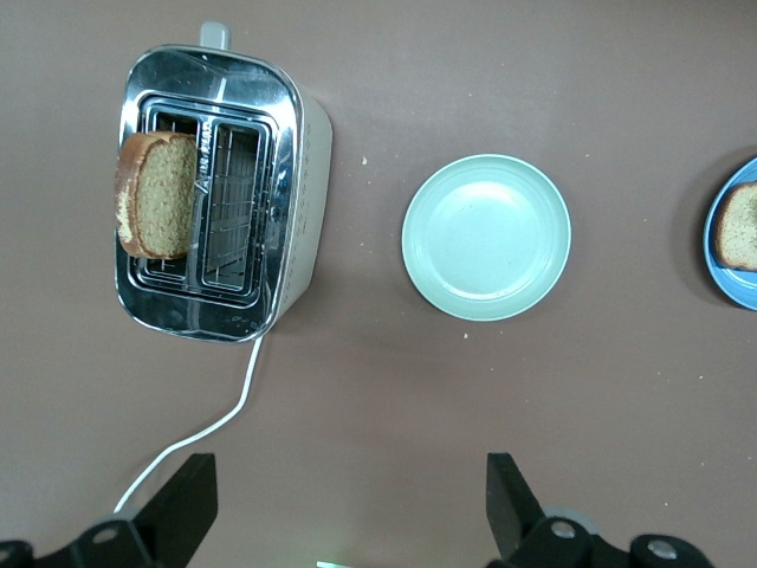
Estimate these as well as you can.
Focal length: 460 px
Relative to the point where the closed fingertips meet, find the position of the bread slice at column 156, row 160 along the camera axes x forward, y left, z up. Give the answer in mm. (193, 167, 163)
